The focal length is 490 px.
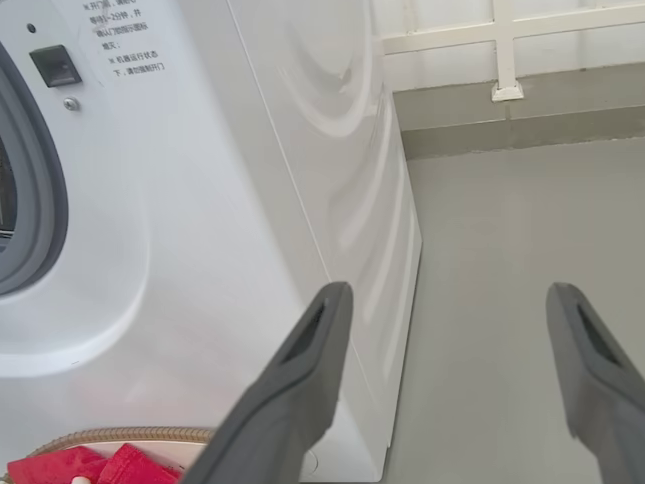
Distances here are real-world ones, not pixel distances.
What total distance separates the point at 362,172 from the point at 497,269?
359 mm

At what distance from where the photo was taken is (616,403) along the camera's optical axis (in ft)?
0.22

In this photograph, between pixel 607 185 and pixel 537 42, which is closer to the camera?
pixel 607 185

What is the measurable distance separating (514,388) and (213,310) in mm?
399

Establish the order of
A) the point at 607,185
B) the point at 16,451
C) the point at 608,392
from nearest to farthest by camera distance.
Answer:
the point at 608,392 → the point at 16,451 → the point at 607,185

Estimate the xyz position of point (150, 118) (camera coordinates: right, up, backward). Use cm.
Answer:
(-9.5, 7.0, -31.1)

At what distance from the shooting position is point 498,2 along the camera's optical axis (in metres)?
1.06

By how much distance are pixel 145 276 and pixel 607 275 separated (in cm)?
64.0

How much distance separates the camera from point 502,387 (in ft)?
1.96

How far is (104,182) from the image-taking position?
0.38 meters

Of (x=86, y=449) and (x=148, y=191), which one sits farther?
(x=86, y=449)

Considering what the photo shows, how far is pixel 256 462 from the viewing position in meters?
0.07

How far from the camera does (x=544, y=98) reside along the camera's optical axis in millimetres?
1124

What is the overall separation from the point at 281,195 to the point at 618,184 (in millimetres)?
807

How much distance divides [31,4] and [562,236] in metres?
0.77

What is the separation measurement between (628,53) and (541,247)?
74.8cm

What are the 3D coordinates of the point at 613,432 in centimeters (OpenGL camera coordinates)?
(4.3, -2.9, -6.6)

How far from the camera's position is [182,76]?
0.952ft

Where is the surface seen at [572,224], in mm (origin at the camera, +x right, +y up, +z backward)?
(449, 33, -826)

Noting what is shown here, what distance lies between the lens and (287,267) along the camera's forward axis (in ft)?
1.19

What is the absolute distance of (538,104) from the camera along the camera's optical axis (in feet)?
3.62

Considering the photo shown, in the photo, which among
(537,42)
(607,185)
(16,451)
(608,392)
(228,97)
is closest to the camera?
(608,392)
